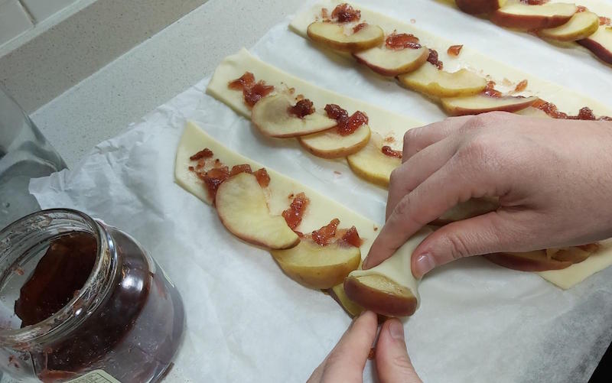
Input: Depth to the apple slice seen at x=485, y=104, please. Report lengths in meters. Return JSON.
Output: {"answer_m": 0.532}
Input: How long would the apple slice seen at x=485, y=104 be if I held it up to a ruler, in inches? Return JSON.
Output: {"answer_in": 2.4}
